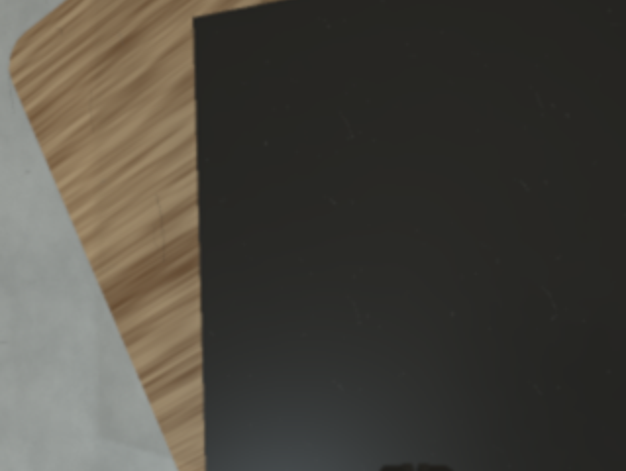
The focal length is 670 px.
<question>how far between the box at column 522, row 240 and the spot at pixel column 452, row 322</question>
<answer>approx 1.4 in</answer>
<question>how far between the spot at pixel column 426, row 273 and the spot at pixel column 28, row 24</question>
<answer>approx 9.6 in</answer>
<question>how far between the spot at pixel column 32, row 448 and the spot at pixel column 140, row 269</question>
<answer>approx 4.0 in</answer>
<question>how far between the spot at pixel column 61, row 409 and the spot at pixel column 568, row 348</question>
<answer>approx 9.0 in</answer>
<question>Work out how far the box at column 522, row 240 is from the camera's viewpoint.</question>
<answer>The depth is 8.4 in.</answer>
